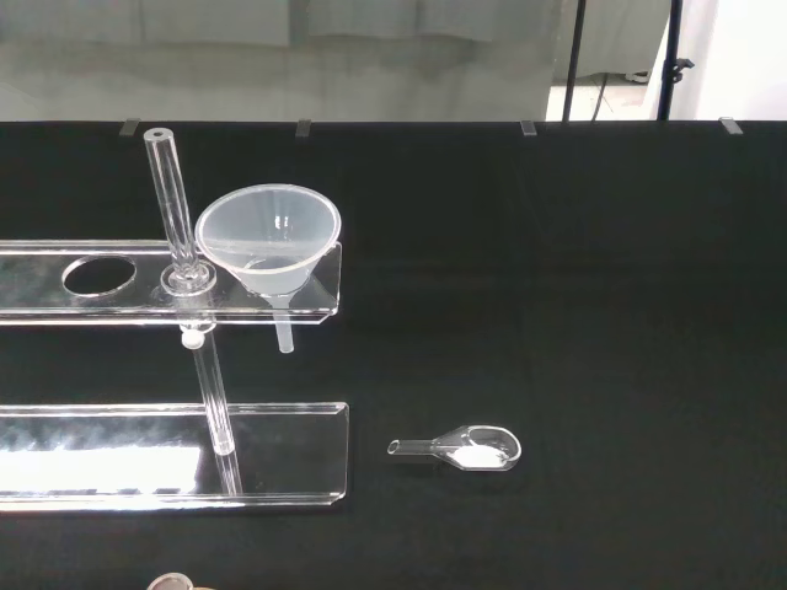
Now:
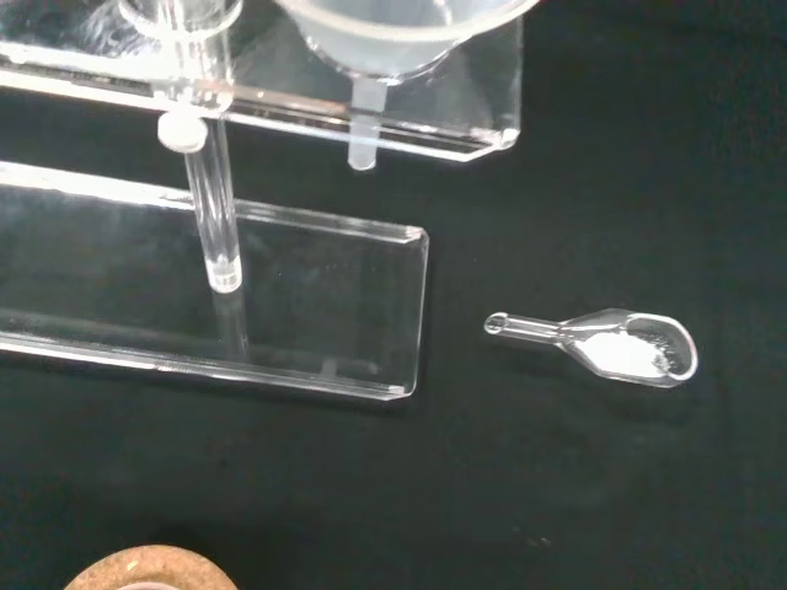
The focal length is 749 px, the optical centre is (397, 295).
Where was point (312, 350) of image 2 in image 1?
[281, 481]
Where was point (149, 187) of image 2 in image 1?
[176, 404]
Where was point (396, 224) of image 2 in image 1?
[329, 402]
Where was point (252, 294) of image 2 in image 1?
[241, 456]
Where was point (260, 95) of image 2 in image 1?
[227, 310]
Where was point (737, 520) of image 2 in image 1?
[563, 544]
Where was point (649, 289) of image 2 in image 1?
[494, 418]
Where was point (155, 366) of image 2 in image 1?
[182, 506]
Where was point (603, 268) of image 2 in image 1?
[463, 410]
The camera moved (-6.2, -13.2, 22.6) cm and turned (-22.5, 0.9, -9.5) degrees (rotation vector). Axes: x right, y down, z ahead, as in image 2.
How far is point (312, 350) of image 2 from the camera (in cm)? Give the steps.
Same point in image 1: (281, 481)
Lens distortion: small
Without the rotation = (281, 481) rotated by (22.5, -0.9, 9.5) degrees = (266, 161)
Disparity in y = 161 − 350 = -189 px
Pixels from centre = 161 − 295 = -134 px
Depth = (focal length × move down − pixels from centre × move ahead) ÷ disparity = (749 × (-13.2) − (-134) × 22.6) ÷ (-189) = (-9886.8 − (-3028.4)) ÷ (-189) = -6858.4 ÷ (-189) = 36.3 cm
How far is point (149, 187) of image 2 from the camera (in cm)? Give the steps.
Same point in image 1: (176, 404)
Lens distortion: small
Without the rotation = (176, 404) rotated by (22.5, -0.9, 9.5) degrees = (166, 65)
Disparity in y = 65 − 187 = -122 px
Pixels from centre = 65 − 295 = -230 px
Depth = (focal length × move down − pixels from centre × move ahead) ÷ disparity = (749 × (-13.2) − (-230) × 22.6) ÷ (-122) = (-9886.8 − (-5198)) ÷ (-122) = -4688.8 ÷ (-122) = 38.4 cm
